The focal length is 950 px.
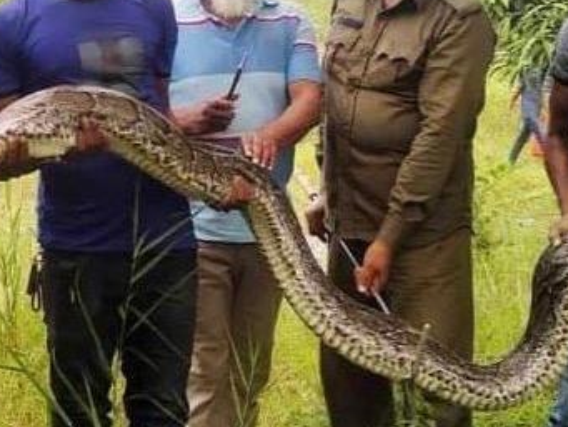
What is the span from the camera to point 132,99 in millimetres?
3028

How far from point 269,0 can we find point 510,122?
1844 cm

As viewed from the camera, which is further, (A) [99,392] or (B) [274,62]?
(B) [274,62]

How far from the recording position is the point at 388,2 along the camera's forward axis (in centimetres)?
368

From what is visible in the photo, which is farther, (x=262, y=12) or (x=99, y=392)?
(x=262, y=12)

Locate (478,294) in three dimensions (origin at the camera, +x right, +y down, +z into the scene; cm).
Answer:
(126, 53, 677)

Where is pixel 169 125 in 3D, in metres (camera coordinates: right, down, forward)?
(-0.38, -0.29, 3.13)

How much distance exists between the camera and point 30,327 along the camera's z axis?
506 cm

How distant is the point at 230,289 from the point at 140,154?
118 centimetres

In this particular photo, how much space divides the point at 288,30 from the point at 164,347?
1.59 m

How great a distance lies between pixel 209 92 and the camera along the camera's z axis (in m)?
4.03

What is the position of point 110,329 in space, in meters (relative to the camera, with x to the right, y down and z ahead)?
(-0.57, 0.38, 3.12)

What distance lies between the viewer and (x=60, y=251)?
3.06m

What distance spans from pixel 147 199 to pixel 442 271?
1184mm

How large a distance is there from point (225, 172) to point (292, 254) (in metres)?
0.39

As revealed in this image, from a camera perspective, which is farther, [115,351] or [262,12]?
[262,12]

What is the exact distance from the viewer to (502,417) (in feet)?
16.1

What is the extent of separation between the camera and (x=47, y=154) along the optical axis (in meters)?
2.80

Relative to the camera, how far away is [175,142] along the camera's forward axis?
3131 mm

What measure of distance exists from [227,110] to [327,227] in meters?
0.78

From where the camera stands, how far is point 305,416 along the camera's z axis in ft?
16.5
